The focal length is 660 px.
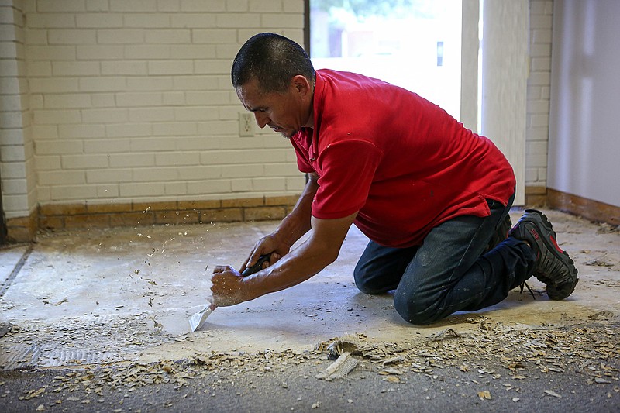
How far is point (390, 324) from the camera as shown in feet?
8.23

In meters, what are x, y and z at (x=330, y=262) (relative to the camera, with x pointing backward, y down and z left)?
(-2.25, 0.19, -0.07)

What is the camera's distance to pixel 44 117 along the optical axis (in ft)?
14.3

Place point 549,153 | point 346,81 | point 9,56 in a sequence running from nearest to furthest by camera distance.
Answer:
point 346,81, point 9,56, point 549,153

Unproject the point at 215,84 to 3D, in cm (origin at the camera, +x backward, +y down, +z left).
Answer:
(-451, -83, 65)

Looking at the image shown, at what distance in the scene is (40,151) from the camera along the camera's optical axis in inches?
173

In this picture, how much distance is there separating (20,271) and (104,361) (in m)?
1.50

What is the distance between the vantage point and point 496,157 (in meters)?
2.55

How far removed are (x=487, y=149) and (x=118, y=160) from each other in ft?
9.07

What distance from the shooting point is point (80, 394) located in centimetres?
197

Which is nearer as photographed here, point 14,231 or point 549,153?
point 14,231

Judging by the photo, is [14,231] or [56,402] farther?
[14,231]

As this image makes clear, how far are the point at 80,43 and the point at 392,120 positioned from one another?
9.25ft

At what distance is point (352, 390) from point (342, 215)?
55cm

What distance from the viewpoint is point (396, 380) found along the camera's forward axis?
2033 mm

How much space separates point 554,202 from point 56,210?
3596 mm

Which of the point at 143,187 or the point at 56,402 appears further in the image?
the point at 143,187

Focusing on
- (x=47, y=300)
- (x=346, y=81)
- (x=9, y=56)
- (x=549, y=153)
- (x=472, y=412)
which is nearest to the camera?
(x=472, y=412)

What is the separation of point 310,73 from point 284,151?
2488 millimetres

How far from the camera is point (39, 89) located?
170 inches

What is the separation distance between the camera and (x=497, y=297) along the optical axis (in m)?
2.58

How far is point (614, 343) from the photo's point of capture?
89.0 inches

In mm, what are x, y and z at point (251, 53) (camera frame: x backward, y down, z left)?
(-2102, -485, 186)
